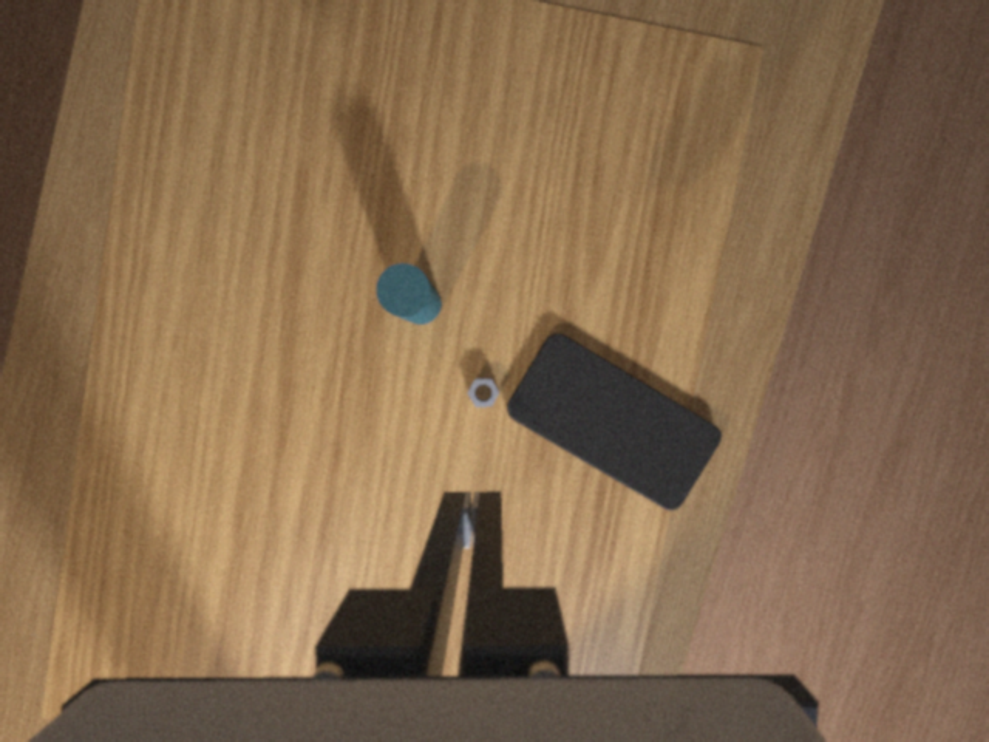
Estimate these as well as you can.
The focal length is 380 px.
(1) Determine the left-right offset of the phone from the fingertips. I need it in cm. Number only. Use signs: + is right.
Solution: 9.1
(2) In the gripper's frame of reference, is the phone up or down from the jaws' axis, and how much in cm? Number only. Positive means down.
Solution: -0.8
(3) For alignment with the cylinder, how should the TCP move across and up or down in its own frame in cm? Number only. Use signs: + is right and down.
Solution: (-4.1, -9.1)
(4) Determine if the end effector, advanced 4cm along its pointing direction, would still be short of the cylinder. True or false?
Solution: True.
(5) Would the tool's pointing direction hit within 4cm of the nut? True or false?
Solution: True.
